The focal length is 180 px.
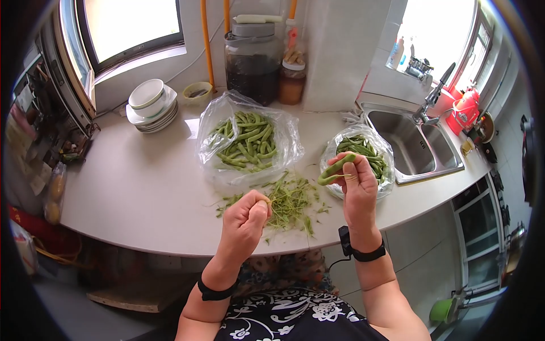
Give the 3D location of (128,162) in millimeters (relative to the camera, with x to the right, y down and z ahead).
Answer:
(-510, -2, 476)

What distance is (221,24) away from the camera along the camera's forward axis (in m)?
0.398

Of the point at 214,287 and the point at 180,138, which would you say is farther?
the point at 180,138

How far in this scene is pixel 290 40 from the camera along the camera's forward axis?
0.438 m

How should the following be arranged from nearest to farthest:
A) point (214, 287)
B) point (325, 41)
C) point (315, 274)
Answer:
point (214, 287)
point (325, 41)
point (315, 274)

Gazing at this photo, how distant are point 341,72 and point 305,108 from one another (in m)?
0.176

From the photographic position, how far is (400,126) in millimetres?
745

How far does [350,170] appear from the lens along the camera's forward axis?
10.15 inches

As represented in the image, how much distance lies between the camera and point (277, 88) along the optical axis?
0.549 meters

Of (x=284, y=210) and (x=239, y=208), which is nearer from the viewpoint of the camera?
(x=239, y=208)

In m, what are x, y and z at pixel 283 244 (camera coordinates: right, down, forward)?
(0.026, 0.171, 0.342)

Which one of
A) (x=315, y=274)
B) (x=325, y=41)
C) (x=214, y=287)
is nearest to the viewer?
(x=214, y=287)

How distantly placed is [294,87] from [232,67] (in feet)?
0.711

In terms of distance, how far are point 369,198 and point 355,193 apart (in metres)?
0.025

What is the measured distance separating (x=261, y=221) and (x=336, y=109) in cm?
50.1

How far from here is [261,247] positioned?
337 mm

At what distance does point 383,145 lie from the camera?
44.7 centimetres

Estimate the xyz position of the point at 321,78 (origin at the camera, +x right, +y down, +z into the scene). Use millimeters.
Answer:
(150, -249, 457)

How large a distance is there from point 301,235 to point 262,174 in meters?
0.160

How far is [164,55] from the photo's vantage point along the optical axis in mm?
496

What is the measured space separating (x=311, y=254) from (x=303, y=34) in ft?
2.286

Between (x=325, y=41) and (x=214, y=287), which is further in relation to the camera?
(x=325, y=41)

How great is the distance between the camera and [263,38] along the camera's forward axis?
0.382m
